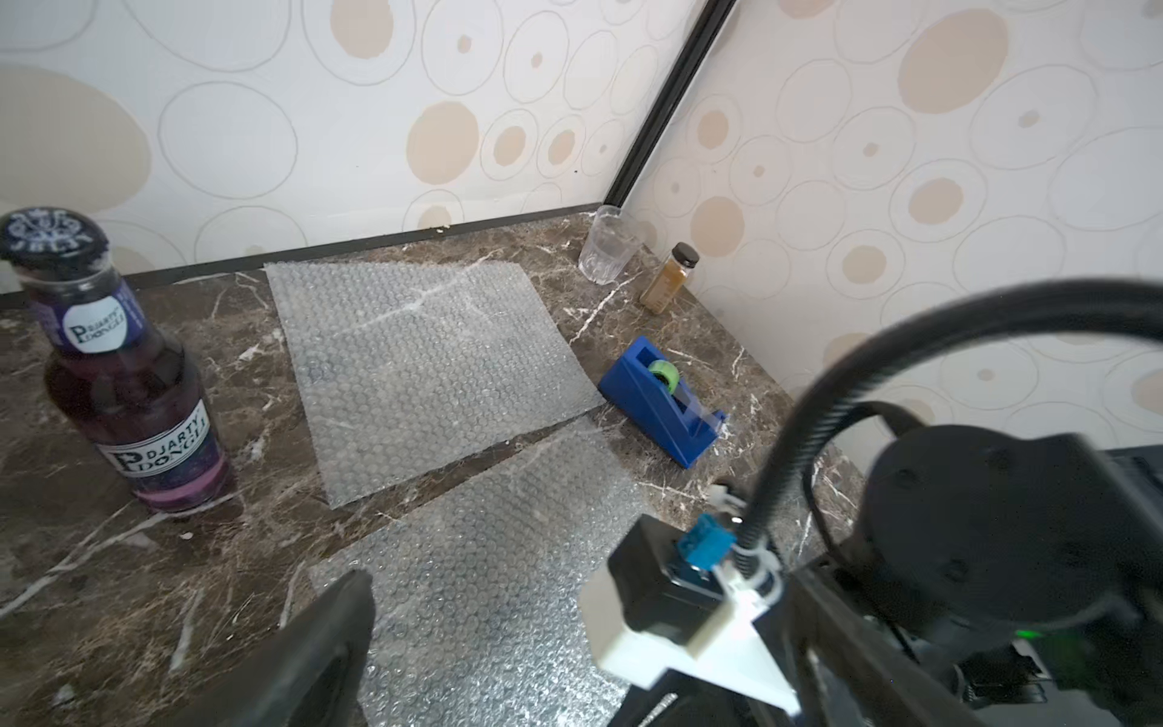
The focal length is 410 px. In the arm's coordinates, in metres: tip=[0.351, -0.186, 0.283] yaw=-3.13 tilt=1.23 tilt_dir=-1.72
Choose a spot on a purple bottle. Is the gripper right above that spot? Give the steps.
Purple bottle: at (123, 382)
Where the gripper would land: (417, 700)
Offset right in the picture ≈ -0.178 m
Offset up in the picture ≈ 0.096 m
Picture right, in the arm's axes = (cos(yaw), sin(yaw)) = (cos(-3.13), sin(-3.13)) = (-1.000, -0.012)
Picture up, in the arm's axes = (-sin(yaw), cos(yaw)) = (0.012, -1.000)
Move = offset right * picture right + offset up * picture up = -0.178 * (-1.000, -0.012) + 0.096 * (0.012, -1.000) = (0.179, -0.094) m
Goal = tip + move = (0.351, -0.186) + (0.179, -0.094) = (0.530, -0.280) m
Length of the move = sqrt(0.179^2 + (-0.094)^2) = 0.202 m
Lined up (within 0.02 m)? 0.202 >= 0.02, so no
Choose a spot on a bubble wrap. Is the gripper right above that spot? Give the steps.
Bubble wrap: at (434, 359)
Where the gripper would land: (417, 700)
Offset right in the picture ≈ -0.052 m (measured parallel to the ground, though from here the point appears right of the landing spot)
Offset up in the picture ≈ 0.275 m
Picture right, in the arm's axes = (cos(yaw), sin(yaw)) = (cos(-3.13), sin(-3.13)) = (-1.000, -0.012)
Picture up, in the arm's axes = (-sin(yaw), cos(yaw)) = (0.012, -1.000)
Move = offset right * picture right + offset up * picture up = -0.052 * (-1.000, -0.012) + 0.275 * (0.012, -1.000) = (0.055, -0.274) m
Goal = tip + move = (0.351, -0.186) + (0.055, -0.274) = (0.406, -0.460) m
Length of the move = sqrt(0.055^2 + (-0.274)^2) = 0.279 m
Lined up (within 0.02 m)? 0.279 >= 0.02, so no
